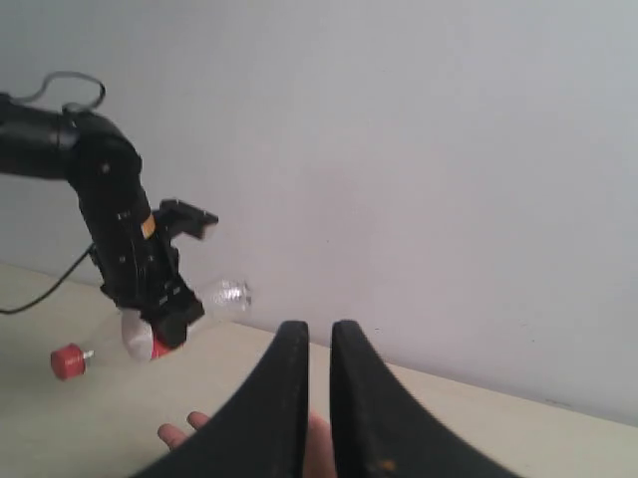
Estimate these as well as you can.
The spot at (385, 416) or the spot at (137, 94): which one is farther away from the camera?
The spot at (137, 94)

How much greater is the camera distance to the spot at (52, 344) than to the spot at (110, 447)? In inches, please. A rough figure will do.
About 7 in

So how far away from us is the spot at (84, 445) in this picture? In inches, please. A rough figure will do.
About 20 in

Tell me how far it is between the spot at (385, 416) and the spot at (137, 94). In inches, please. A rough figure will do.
About 30 in

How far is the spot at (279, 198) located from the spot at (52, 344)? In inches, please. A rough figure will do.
About 15 in

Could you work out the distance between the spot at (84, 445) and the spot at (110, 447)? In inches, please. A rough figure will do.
About 1 in

